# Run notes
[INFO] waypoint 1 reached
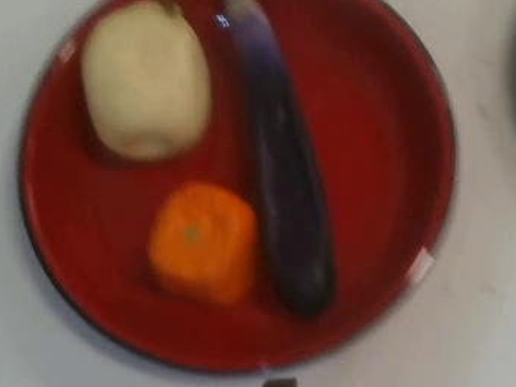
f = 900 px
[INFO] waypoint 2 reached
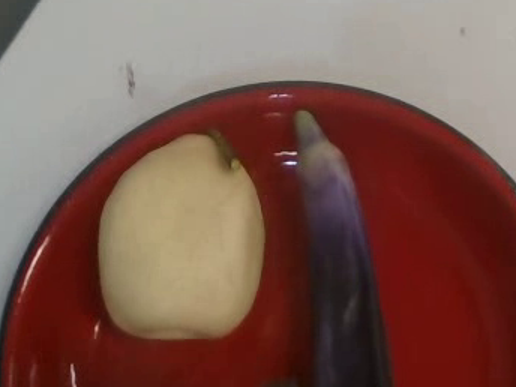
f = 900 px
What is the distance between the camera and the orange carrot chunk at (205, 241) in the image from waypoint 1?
47.8 cm.
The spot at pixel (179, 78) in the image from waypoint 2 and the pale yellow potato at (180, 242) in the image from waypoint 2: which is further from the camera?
The spot at pixel (179, 78) in the image from waypoint 2.
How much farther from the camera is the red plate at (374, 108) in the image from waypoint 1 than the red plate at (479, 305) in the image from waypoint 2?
13.7 cm.
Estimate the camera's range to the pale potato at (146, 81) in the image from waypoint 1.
49.4 cm.
